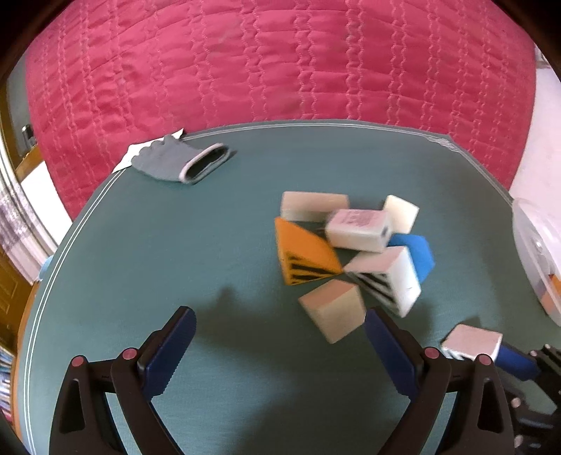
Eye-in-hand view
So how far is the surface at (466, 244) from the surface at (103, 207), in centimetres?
Close to 47.4 centimetres.
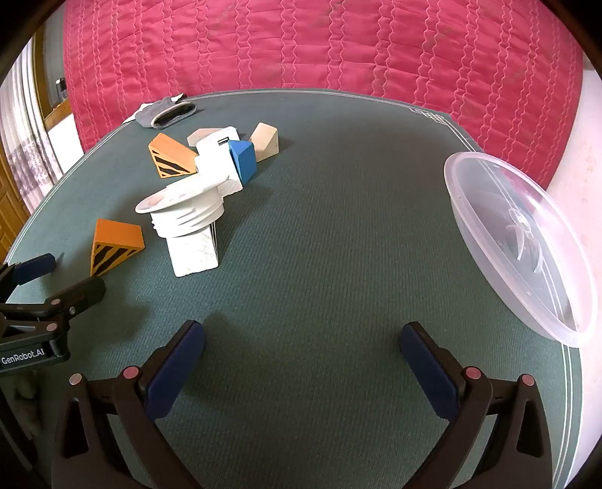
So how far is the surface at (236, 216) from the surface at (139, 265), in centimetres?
Close to 8.3 centimetres.
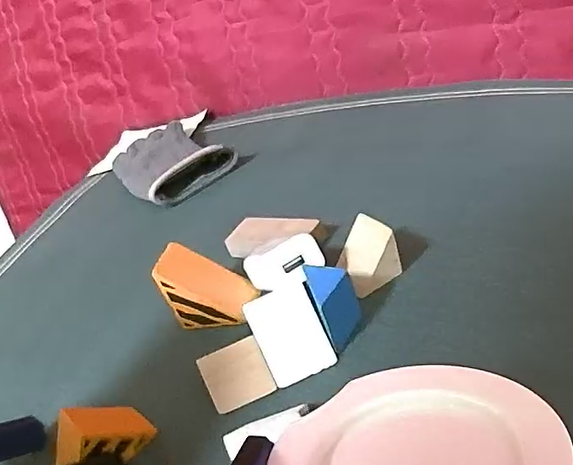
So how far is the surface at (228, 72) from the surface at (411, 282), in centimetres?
Close to 44.6 centimetres.
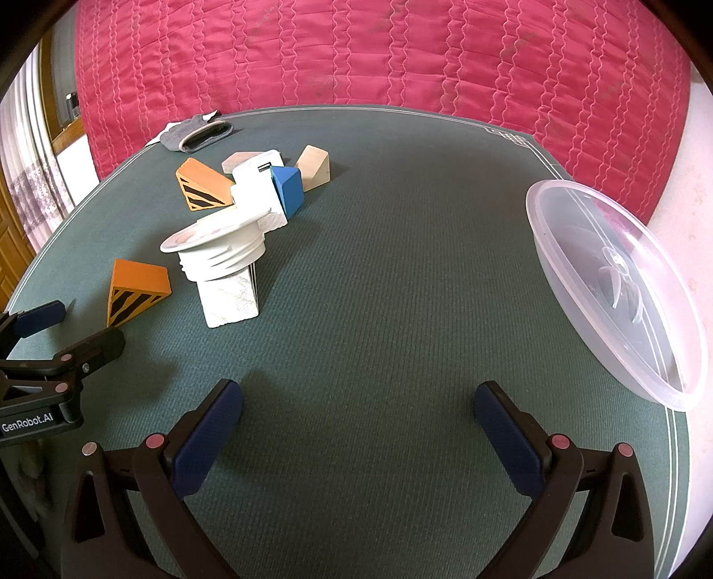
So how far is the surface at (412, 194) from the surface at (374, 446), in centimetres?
Close to 18.9 centimetres.
